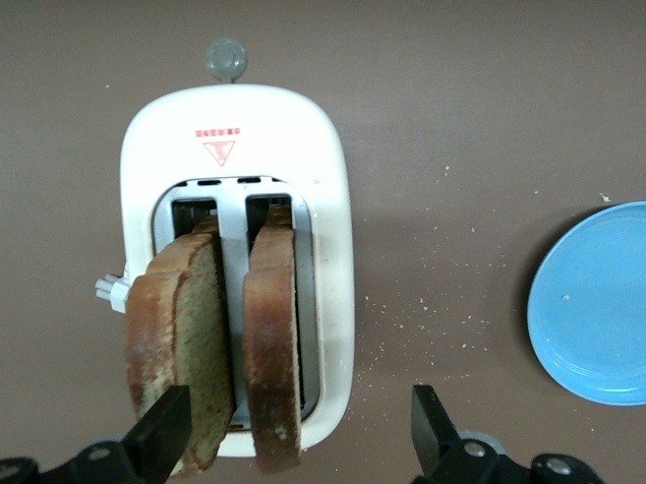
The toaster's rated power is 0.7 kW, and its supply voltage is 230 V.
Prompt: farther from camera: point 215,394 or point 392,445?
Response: point 392,445

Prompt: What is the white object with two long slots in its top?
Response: A toaster.

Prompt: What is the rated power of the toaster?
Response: The rated power of the toaster is 0.7 kW.

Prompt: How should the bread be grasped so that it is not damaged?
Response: The bread should be gripped gently by its sides, as squeezing it firmly could crush or tear it.

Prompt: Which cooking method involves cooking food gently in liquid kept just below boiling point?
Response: Simmering.

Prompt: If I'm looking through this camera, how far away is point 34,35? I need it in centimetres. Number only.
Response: 35.0

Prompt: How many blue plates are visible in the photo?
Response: There is one blue plate visible.

